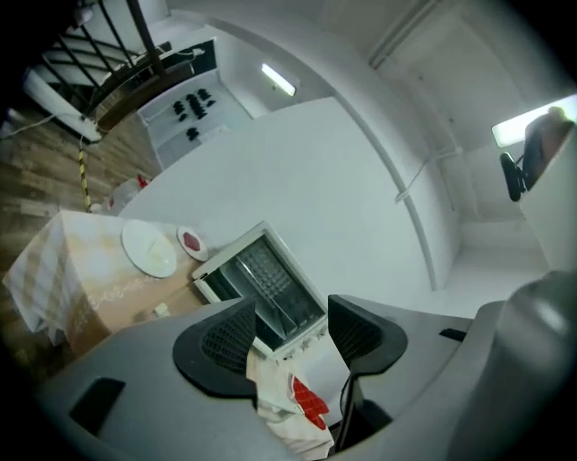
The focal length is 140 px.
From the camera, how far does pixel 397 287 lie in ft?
2.861

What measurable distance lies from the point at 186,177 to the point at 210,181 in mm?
146

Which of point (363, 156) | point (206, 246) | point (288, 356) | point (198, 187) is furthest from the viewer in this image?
point (363, 156)

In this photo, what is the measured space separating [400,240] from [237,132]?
1.347 metres

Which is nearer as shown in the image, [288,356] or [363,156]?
[288,356]

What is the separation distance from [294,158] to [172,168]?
2.270ft

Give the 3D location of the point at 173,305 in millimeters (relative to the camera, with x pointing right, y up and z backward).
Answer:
(-225, -147, -203)

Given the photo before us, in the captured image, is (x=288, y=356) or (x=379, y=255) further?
(x=379, y=255)

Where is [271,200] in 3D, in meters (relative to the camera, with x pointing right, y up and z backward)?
(-0.089, 0.154, -0.691)

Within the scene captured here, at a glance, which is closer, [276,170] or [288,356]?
[288,356]

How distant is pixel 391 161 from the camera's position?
840 mm

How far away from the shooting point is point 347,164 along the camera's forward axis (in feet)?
2.606

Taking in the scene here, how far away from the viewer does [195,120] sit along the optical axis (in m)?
2.124

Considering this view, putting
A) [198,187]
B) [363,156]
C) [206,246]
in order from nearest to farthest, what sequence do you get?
[206,246]
[198,187]
[363,156]

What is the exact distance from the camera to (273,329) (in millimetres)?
359

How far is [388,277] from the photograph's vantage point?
848mm

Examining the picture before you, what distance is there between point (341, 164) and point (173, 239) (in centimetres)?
92.2

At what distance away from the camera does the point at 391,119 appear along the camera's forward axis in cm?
89.2

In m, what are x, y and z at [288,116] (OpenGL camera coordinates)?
(-0.003, 0.733, -0.727)

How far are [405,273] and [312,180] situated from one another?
1055 millimetres

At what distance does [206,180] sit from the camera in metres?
0.625

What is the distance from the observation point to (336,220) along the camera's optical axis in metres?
0.763

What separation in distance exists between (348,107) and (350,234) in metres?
1.009
